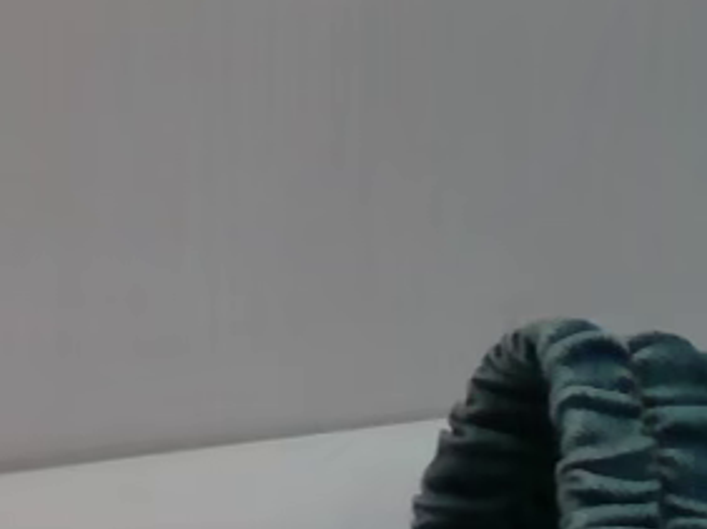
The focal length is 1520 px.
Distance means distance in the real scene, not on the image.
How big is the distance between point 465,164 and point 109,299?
83 mm

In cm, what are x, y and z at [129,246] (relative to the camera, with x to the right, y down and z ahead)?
(-4.8, -0.4, 33.0)

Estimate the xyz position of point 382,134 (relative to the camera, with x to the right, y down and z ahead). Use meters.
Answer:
(0.006, -0.028, 0.332)

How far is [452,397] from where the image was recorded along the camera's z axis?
0.37m

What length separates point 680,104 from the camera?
347 millimetres

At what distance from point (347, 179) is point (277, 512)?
7.6cm

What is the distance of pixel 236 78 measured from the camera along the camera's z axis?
31.8cm

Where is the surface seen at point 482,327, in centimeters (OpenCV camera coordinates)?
(3.1, 1.5, 36.4)

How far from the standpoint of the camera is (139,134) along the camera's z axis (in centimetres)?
31.9

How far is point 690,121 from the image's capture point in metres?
0.35

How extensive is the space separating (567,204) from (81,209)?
0.362 ft

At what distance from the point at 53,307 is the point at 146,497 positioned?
0.05m

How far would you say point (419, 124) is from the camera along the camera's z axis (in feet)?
1.09

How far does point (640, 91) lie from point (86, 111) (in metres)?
0.12

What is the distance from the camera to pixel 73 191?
32.1 cm

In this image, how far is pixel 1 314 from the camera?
331 mm

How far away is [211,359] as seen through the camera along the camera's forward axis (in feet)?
1.15

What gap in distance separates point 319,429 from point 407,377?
25 millimetres
